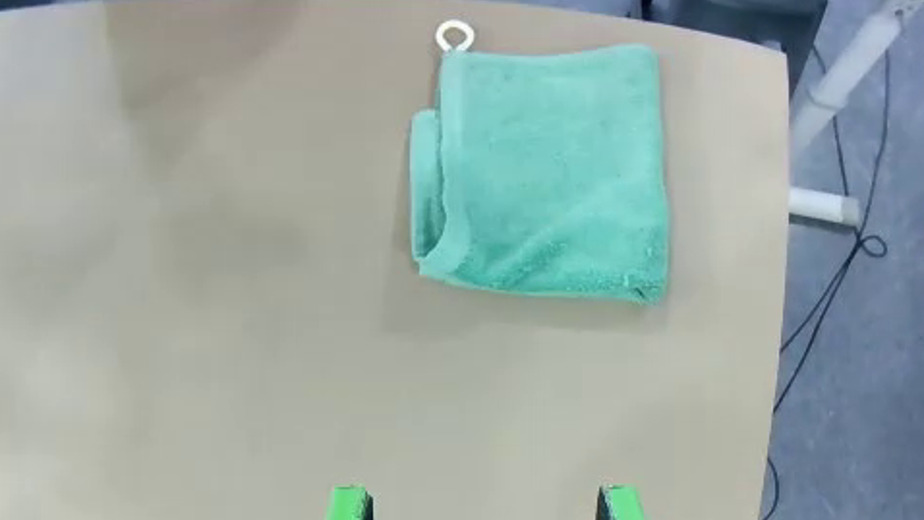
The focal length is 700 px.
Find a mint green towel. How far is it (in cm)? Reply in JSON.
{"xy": [538, 153], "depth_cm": 47.5}
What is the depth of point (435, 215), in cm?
46.8
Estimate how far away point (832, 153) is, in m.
1.39
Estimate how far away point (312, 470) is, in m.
0.47
